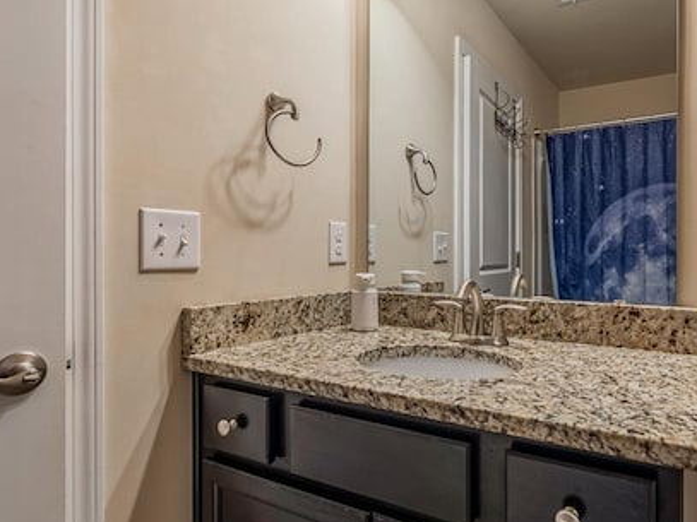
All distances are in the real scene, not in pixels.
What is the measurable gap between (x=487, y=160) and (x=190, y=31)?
77cm

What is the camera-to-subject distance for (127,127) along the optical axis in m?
1.01

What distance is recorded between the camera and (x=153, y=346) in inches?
41.7

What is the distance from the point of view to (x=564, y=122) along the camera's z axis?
45.9 inches

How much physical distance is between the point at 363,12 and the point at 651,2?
0.82m

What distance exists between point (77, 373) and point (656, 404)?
95cm

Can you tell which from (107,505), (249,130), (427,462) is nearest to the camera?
(427,462)

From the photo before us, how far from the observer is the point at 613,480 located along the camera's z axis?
563 mm

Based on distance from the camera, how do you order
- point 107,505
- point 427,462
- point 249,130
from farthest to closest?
1. point 249,130
2. point 107,505
3. point 427,462

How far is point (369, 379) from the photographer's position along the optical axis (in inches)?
33.2

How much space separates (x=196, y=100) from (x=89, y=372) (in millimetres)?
576

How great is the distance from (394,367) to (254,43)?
32.9 inches

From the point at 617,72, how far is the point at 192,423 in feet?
4.03

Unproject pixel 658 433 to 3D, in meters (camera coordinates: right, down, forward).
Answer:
(0.37, 0.21, 0.54)

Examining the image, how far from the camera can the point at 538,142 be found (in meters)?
1.21

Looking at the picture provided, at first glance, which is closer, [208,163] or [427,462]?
[427,462]

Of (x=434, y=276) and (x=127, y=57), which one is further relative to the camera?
(x=434, y=276)

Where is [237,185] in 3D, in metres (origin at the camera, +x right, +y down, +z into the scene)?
(-0.25, -0.17, 1.19)

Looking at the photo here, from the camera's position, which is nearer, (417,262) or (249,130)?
(249,130)

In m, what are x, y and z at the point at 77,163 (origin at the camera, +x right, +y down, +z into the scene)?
(-0.46, -0.17, 0.93)

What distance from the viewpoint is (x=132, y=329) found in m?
1.03

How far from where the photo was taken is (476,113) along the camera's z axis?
1345 mm

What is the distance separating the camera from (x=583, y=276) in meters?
1.13
